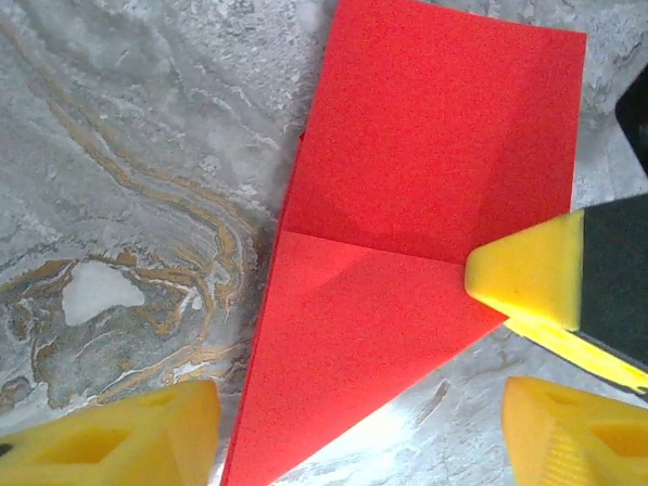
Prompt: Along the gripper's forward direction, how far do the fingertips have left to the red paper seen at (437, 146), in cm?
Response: 8.7 cm.

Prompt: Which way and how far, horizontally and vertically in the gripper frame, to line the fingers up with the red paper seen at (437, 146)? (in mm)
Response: 29 mm right and 36 mm up.

